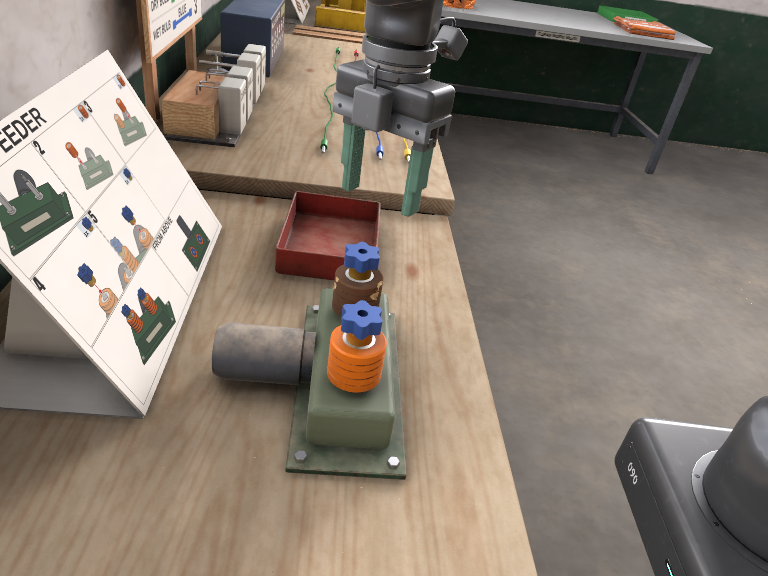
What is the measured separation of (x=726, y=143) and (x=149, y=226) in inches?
194.26

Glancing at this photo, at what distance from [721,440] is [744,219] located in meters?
3.299

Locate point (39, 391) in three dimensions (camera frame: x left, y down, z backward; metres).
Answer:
(0.373, 0.112, -0.644)

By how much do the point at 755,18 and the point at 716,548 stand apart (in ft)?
15.291

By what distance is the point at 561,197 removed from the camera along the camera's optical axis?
3369 mm

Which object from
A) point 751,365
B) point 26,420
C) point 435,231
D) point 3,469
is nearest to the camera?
point 3,469

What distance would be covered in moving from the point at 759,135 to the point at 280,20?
4.273 metres

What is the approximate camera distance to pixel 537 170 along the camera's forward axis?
3667mm

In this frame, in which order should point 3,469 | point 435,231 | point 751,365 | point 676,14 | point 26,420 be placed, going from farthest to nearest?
point 676,14, point 751,365, point 435,231, point 26,420, point 3,469

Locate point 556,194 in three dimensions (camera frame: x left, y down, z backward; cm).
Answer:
(-98.4, -53.3, -339.5)

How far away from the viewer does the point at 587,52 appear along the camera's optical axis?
4.179 meters

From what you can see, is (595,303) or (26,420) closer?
(26,420)

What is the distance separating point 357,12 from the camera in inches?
95.16

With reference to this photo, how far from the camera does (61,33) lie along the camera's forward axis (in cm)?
92.1

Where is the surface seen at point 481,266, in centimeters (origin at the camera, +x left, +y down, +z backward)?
(-42.9, -9.5, -261.7)

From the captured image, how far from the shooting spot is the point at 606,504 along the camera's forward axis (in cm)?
164.3

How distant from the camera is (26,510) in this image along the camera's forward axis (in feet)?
1.751

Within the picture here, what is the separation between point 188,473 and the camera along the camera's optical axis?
1.929 feet

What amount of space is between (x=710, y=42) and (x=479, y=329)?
10.859ft

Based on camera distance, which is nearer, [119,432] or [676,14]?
[119,432]

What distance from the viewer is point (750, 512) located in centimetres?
56.3

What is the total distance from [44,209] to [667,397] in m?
2.017

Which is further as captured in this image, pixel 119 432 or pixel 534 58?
pixel 534 58
